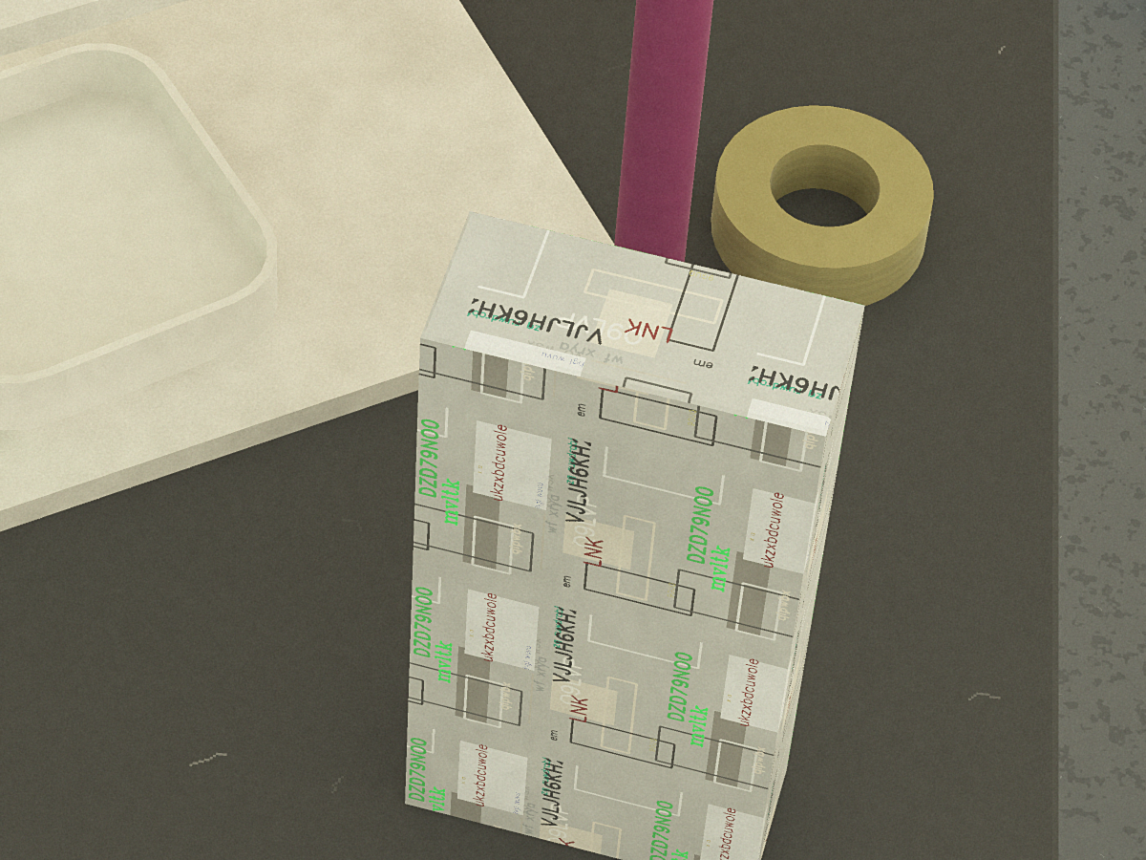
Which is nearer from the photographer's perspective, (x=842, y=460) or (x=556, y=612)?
(x=556, y=612)

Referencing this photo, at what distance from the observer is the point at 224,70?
1.17 m

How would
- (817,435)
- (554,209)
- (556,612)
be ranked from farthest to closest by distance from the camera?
1. (554,209)
2. (556,612)
3. (817,435)

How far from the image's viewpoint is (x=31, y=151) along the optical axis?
1.14m

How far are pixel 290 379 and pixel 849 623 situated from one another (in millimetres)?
170

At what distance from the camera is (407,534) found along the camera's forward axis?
3.526 ft

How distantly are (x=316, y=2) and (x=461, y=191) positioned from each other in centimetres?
8.7

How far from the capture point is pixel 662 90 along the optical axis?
1.04m

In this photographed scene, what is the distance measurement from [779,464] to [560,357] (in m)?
0.05

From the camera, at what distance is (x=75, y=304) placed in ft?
3.62

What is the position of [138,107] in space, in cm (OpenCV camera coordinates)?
(-12.7, -9.4, 115.2)

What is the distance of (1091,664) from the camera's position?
2157mm

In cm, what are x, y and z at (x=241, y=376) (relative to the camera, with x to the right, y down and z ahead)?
(-9.2, -1.5, 109.5)

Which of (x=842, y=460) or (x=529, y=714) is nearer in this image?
(x=529, y=714)

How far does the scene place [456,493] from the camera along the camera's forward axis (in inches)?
35.92

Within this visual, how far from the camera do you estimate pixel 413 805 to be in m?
1.02

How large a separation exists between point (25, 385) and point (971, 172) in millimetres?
294

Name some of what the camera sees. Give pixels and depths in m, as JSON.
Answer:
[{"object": "box", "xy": [617, 541], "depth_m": 0.910}]
